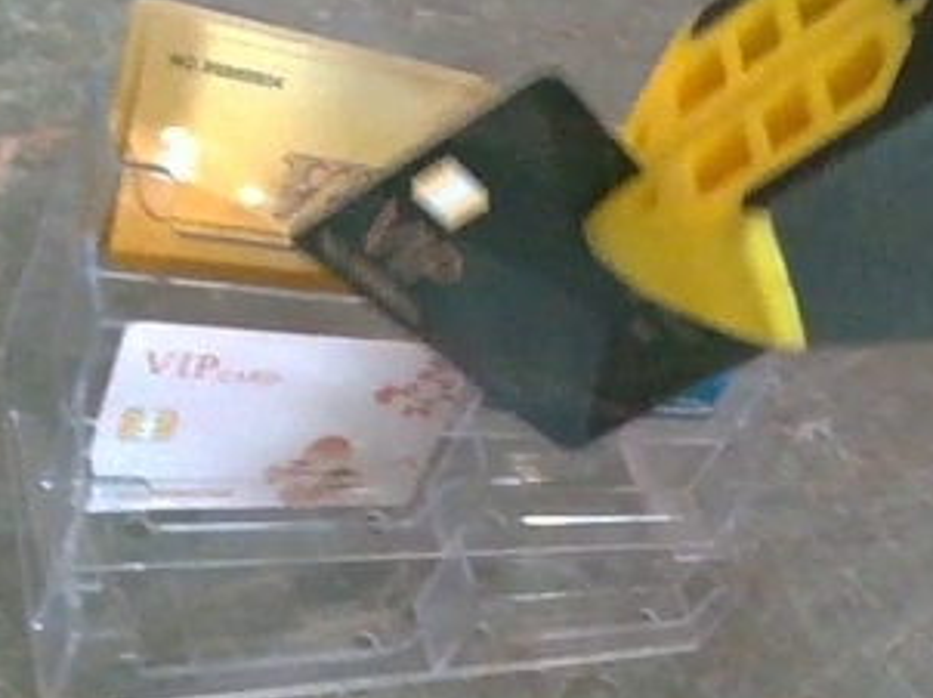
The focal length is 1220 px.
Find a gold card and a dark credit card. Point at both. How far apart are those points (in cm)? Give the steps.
Gold card: at (242, 118), depth ≈ 26.8 cm
Dark credit card: at (461, 242), depth ≈ 20.4 cm
Gap in the image plane ≈ 6.9 cm
Depth gap = 26.8 − 20.4 = 6.4 cm
Total distance = √(gap in the image plane² + depth gap²) = √(6.9² + 6.4²) = 9.4 cm
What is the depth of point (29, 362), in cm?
31.5
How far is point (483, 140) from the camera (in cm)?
18.9
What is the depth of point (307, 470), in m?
0.296
